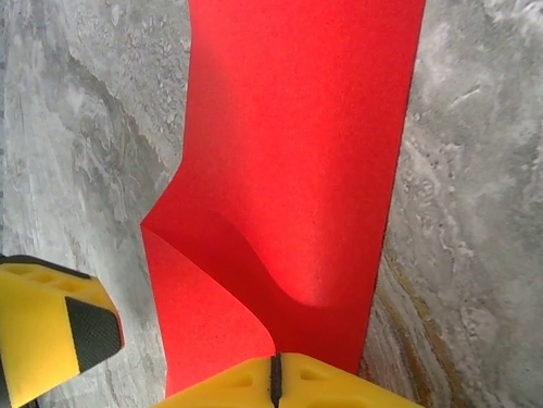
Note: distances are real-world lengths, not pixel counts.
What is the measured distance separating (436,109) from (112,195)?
0.184 metres

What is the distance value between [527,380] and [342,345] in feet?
0.134

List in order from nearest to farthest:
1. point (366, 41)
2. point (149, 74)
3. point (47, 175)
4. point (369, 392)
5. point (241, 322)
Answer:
point (369, 392) < point (366, 41) < point (241, 322) < point (149, 74) < point (47, 175)

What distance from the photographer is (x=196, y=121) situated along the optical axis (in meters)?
0.150

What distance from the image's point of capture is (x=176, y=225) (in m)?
0.161

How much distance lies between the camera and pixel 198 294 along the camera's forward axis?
150mm

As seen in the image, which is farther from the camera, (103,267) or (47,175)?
(47,175)

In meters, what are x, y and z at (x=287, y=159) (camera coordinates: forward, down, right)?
(0.113, -0.012, 0.004)

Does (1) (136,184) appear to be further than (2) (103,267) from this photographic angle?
No

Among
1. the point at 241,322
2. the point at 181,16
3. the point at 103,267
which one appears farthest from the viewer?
the point at 103,267

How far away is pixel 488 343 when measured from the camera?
0.246 ft

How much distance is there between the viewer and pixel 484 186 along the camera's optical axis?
2.96 inches

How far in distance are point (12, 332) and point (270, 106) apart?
5.24 inches

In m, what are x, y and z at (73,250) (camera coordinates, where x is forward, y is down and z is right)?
(0.289, 0.032, -0.136)

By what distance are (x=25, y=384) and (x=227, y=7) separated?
15.7 centimetres

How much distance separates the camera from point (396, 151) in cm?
8.9

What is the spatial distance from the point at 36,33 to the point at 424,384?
0.395m

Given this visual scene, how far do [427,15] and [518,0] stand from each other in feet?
0.055

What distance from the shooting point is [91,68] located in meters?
0.244

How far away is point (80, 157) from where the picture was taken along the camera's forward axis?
267mm

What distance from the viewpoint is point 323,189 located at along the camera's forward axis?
4.08 inches

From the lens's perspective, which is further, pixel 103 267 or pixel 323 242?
pixel 103 267

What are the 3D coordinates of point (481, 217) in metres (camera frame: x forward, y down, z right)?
(0.076, 0.002, 0.038)
